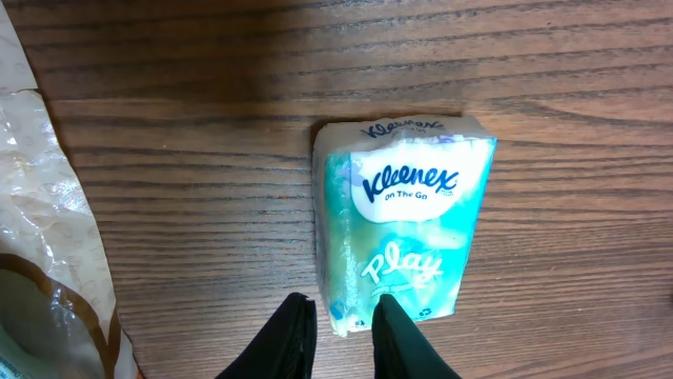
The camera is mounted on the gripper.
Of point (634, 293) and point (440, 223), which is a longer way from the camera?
Point (634, 293)
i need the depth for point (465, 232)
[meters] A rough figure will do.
0.11 metres
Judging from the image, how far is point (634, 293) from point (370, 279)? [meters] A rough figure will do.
0.17 metres
